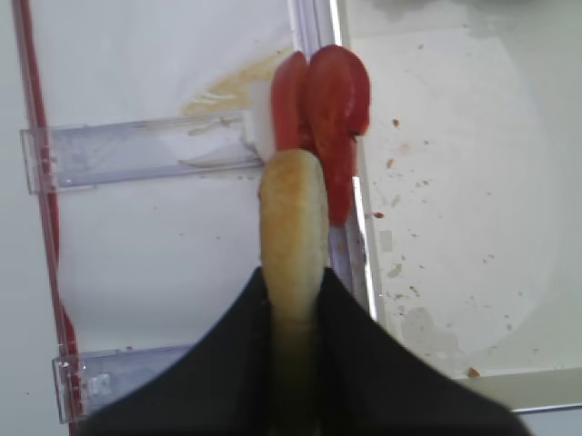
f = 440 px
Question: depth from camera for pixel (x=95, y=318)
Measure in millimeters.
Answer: 272

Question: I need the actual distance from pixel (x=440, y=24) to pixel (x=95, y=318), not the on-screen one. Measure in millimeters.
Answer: 268

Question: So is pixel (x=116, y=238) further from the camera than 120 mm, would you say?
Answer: yes

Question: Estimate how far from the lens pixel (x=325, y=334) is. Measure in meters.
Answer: 0.092

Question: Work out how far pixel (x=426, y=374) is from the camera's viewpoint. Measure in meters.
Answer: 0.069

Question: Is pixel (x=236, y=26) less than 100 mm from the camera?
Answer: no

